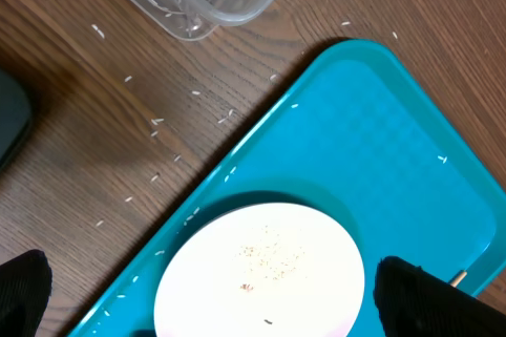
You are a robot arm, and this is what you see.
(1) Sideways move to line up with the tray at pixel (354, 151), please. [centimeters] A rough figure will do. Leave out the unit. Use signs: + is right.
Solution: 12
(2) How much approach distance remains between the fingertips and the tray in centimeters? A rough figure will do. Leave out the unit.
Solution: 19
